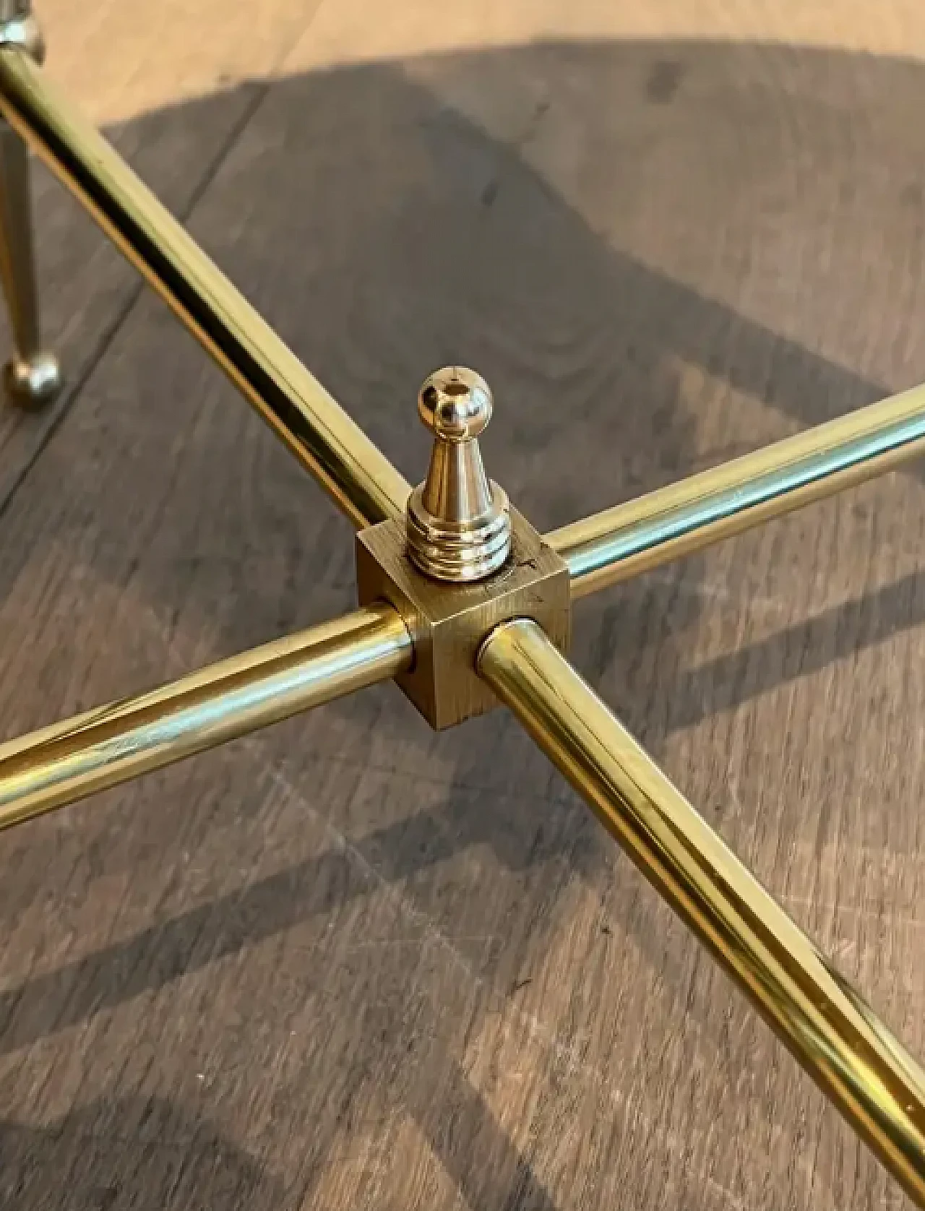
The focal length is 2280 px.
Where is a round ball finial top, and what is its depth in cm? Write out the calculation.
Position in the image: (455, 403)
Edge pixels: (435, 371), (475, 436)
Apparent span = √((475 - 435)² + (436 - 371)²) = 76 px
True span ≈ 1.0 cm
Distance from the camera = focal length · true span / apparent span = 2280 · 1.0 / 76 = 30.0 cm
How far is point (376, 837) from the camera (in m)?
0.386
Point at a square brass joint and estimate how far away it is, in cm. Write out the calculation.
Position in the image: (460, 613)
Edge pixels: (361, 603), (569, 596)
Apparent span = √((569 - 361)² + (603 - 596)²) = 208 px
True span ≈ 3.0 cm
Distance from the camera = focal length · true span / apparent span = 2280 · 3.0 / 208 = 32.9 cm
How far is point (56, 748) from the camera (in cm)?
30.6
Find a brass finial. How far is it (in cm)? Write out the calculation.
Position in the image: (458, 485)
Edge pixels: (453, 365), (460, 579)
Apparent span = √((460 - 453)² + (579 - 365)²) = 214 px
True span ≈ 2.9 cm
Distance from the camera = focal length · true span / apparent span = 2280 · 2.9 / 214 = 30.9 cm
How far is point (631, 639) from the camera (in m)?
0.414
